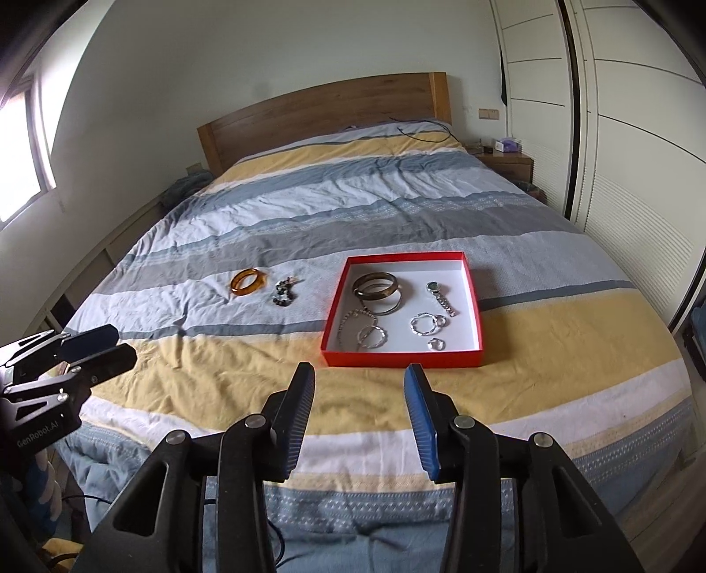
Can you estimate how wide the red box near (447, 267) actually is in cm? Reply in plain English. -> I'd say 21.9 cm.
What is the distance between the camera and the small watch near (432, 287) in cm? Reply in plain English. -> Around 42.5 cm.
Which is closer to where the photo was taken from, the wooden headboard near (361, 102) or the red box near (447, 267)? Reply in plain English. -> The red box is the nearer one.
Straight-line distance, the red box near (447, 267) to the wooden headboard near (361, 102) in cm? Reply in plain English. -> Approximately 163.9 cm.
